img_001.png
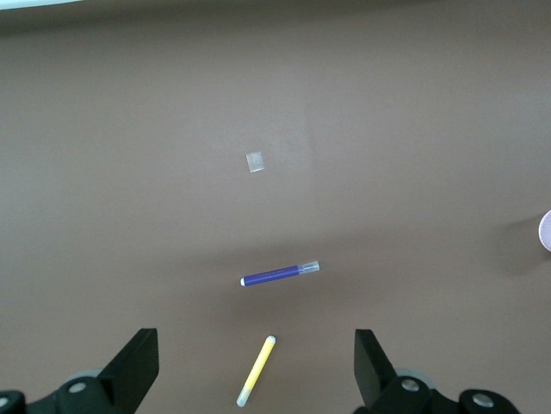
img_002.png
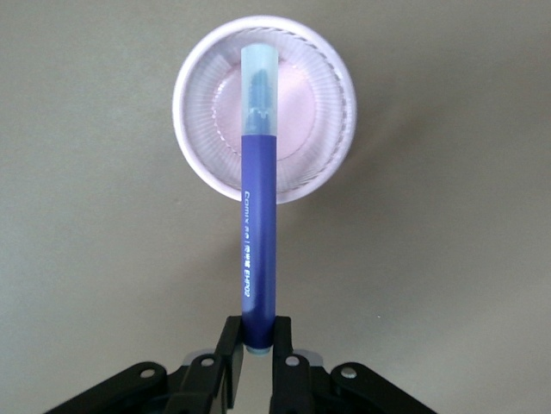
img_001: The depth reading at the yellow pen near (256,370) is 56.6 centimetres.
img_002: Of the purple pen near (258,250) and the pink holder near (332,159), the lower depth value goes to the purple pen.
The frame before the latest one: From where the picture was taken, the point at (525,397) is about 58.5 centimetres away.
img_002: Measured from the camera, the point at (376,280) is 31.1 centimetres away.
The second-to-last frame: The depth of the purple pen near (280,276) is 55.9 centimetres.
